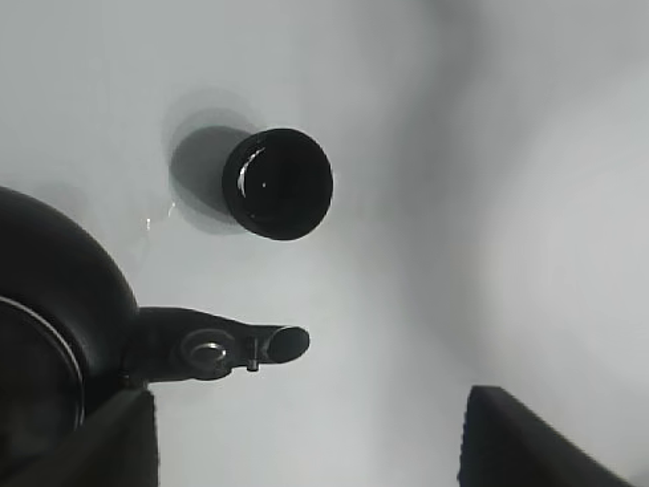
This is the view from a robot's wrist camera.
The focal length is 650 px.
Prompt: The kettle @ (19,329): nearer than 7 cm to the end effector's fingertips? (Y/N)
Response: N

